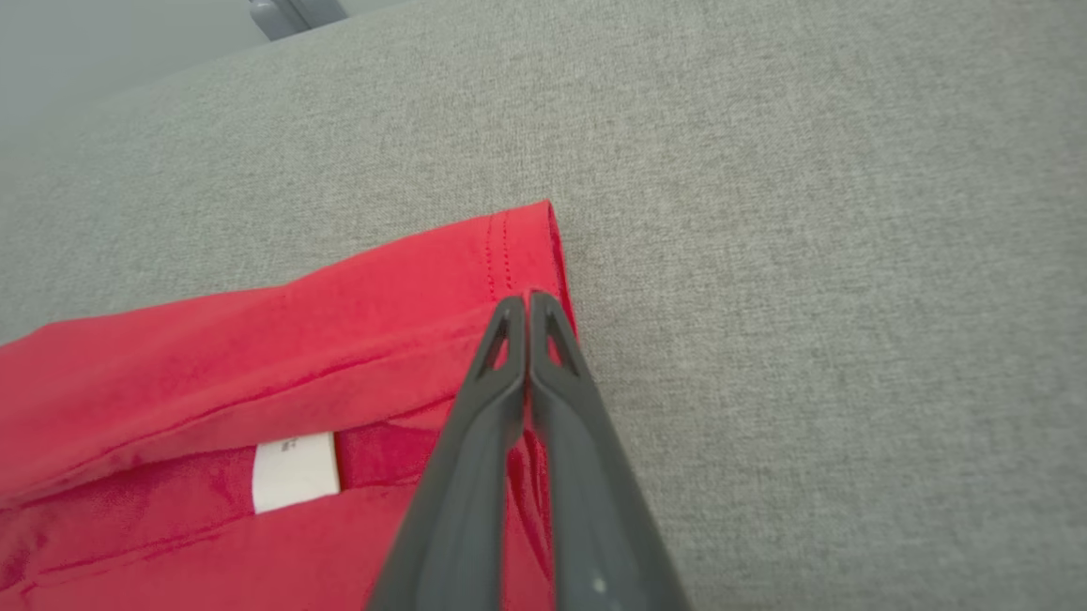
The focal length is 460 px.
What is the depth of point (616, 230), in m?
0.152
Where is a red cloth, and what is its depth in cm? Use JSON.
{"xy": [91, 429], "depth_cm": 14.3}
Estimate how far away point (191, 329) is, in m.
0.147
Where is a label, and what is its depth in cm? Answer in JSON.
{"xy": [296, 476], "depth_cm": 13.1}
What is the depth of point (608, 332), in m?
0.138
